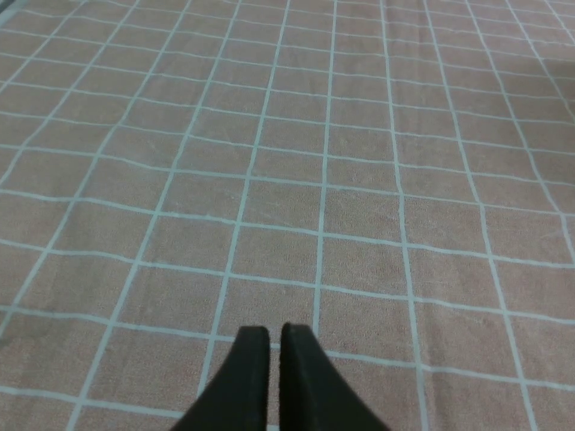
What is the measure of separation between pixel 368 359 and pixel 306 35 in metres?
0.336

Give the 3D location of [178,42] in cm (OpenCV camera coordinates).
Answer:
(-9.5, -15.0, 46.7)

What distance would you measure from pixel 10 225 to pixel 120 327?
9.6 cm

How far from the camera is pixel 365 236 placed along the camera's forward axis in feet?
1.026

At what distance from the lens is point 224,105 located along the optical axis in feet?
1.312

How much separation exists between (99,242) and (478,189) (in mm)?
237

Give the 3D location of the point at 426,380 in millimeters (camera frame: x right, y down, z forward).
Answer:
(62, 75, 249)

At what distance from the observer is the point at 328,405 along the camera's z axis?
0.083 metres

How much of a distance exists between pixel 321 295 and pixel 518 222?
0.141 meters

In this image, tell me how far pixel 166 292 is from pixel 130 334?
29mm

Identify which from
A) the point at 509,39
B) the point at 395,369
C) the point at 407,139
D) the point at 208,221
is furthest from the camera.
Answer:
the point at 509,39

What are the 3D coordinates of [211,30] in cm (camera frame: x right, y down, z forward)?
(-6.8, -16.7, 48.8)

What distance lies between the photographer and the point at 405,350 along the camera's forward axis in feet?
0.850

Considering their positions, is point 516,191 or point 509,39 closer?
point 516,191

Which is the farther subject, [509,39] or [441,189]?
[509,39]

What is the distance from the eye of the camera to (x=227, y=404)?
8.2cm

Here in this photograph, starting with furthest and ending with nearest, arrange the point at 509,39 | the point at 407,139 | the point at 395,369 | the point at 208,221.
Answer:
the point at 509,39
the point at 407,139
the point at 208,221
the point at 395,369

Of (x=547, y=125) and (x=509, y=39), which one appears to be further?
(x=509, y=39)

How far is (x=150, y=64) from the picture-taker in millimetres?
433

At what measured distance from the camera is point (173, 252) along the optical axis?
28.8cm

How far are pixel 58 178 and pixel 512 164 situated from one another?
0.298 meters

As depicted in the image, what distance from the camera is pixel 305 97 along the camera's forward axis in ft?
1.375

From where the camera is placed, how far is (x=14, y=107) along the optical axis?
1.220 ft
